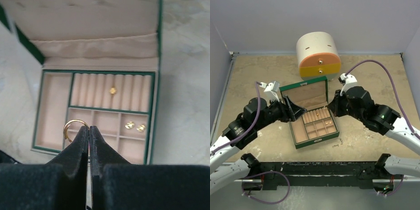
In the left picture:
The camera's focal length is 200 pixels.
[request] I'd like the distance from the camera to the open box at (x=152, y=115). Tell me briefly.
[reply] Seen from the camera, the open box at (x=152, y=115) lies at a depth of 321 millimetres.
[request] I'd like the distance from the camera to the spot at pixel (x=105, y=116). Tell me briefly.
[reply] Seen from the camera, the spot at pixel (x=105, y=116) lies at a depth of 357 millimetres.
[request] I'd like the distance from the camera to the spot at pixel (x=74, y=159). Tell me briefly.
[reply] Seen from the camera, the spot at pixel (x=74, y=159) lies at a depth of 81 millimetres.
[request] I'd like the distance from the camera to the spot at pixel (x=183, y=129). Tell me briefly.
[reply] Seen from the camera, the spot at pixel (x=183, y=129) lies at a depth of 359 millimetres.
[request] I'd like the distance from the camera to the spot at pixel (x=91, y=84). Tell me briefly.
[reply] Seen from the camera, the spot at pixel (x=91, y=84) lies at a depth of 360 millimetres.
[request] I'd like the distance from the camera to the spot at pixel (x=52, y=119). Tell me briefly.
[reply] Seen from the camera, the spot at pixel (x=52, y=119) lies at a depth of 390 millimetres.
